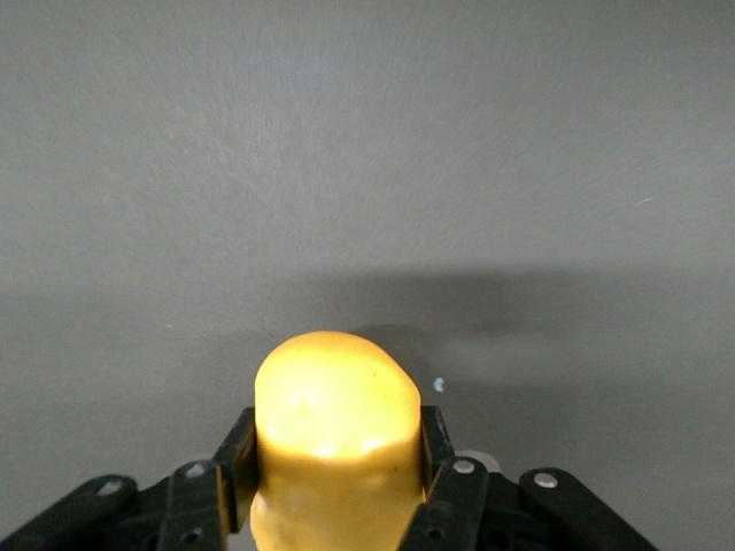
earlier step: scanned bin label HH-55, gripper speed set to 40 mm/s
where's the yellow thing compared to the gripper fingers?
between the two fingers
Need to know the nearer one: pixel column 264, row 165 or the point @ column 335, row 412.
The point @ column 335, row 412.
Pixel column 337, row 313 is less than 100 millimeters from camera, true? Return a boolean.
False
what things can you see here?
a rounded yellow object, black gripper fingers with silver screws, and a plain grey surface.
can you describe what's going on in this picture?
a black two-fingered gripper is holding a rounded yellow object that looks brightly lit on its upper part. behind it is a plain grey surface with a soft shadow and a few tiny light specks.
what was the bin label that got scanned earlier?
HH-55
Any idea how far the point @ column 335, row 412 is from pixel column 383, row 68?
140 millimeters.
